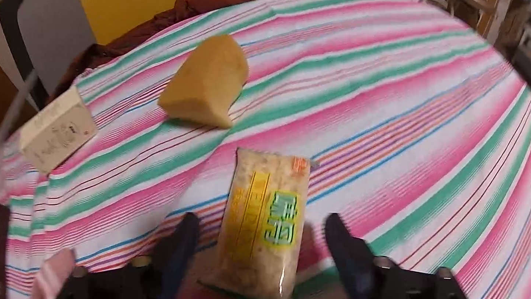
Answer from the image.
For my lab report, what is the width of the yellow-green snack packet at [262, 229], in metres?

Around 0.049 m

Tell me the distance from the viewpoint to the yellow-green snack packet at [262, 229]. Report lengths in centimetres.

Around 12.6 cm

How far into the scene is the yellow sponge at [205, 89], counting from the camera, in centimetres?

Around 15.8 cm

